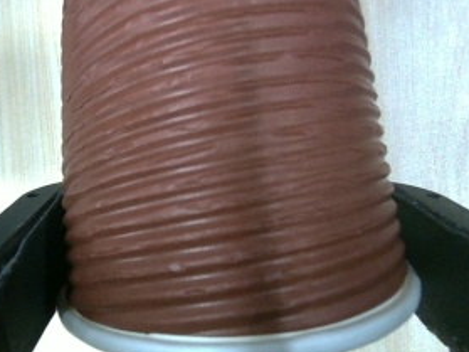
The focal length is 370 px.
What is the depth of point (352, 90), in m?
0.068
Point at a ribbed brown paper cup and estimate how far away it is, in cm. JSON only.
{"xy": [232, 238], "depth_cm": 5.8}
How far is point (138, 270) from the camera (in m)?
0.062
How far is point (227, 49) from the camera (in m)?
0.060
